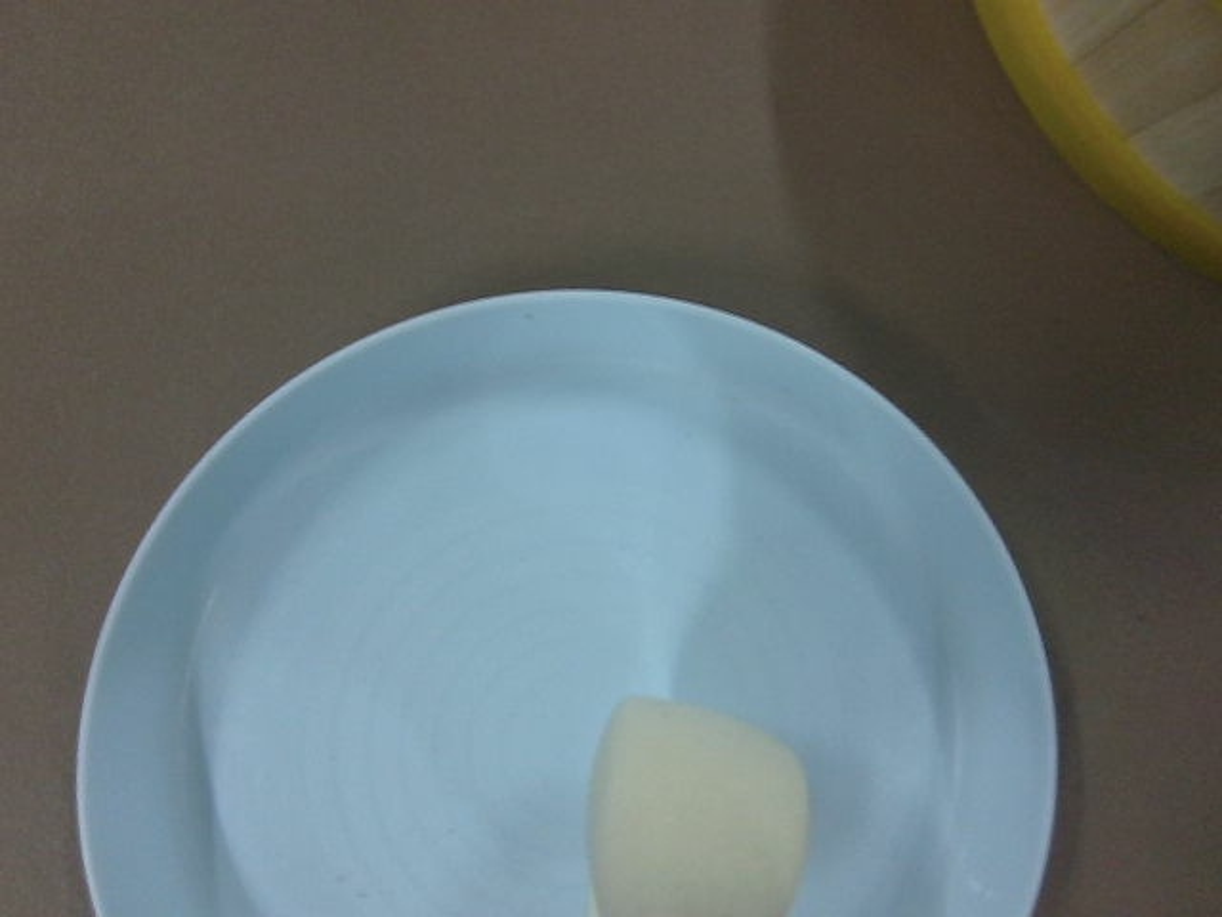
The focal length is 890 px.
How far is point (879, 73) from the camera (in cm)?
18.8
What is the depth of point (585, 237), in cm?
18.6
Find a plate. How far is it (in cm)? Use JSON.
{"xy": [478, 572], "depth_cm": 18.3}
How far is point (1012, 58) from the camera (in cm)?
18.4
